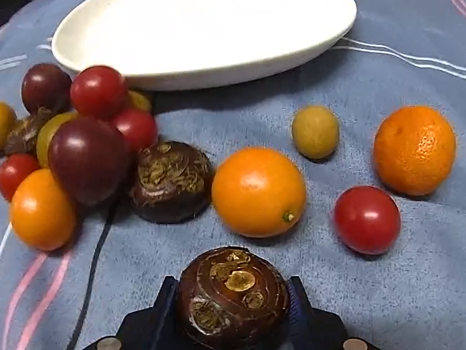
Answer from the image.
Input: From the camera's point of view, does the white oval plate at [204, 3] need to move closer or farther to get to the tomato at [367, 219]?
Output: closer
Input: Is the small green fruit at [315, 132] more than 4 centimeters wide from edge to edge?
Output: no
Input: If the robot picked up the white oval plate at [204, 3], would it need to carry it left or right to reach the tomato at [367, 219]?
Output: right
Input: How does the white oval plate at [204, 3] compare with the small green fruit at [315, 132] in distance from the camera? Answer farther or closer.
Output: farther
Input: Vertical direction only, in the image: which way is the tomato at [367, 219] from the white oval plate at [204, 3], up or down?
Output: down
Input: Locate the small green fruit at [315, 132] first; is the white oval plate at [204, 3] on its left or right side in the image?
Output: left
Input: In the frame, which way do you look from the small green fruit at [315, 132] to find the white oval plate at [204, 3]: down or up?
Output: up
